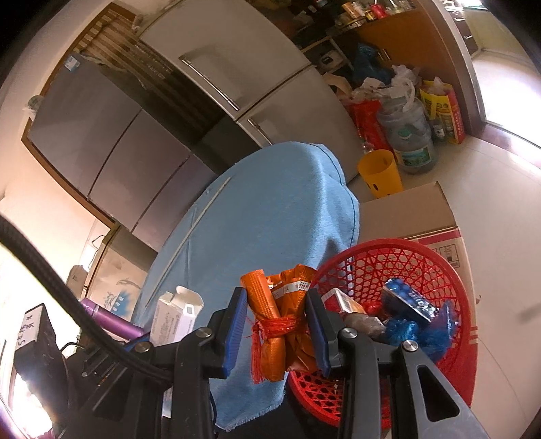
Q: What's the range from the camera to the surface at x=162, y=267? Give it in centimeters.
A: The depth is 70.7 centimeters.
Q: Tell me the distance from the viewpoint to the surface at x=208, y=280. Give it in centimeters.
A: Depth: 40.3 centimeters.
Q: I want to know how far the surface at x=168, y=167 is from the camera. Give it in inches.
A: 35.3 inches, roughly.
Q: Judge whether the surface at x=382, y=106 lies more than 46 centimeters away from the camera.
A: Yes.
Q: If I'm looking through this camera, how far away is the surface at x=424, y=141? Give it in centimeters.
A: About 75.8 centimeters from the camera.
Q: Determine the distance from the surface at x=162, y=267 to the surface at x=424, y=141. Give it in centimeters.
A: Roughly 129.7 centimeters in a straight line.
